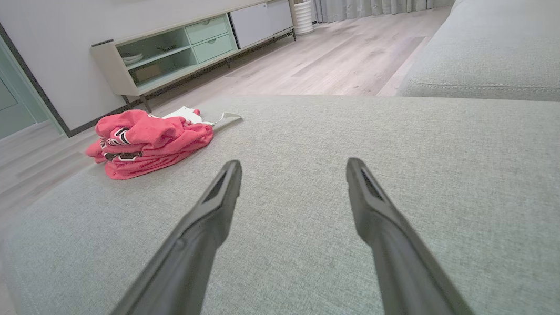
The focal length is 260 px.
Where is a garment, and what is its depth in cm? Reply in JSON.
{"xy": [145, 142], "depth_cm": 32.4}
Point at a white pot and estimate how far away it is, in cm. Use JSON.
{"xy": [302, 8], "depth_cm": 314.5}
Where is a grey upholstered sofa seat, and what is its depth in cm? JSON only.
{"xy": [527, 43], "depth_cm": 50.0}
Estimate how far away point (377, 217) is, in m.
0.077
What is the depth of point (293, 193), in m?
0.248
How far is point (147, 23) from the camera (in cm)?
208.7
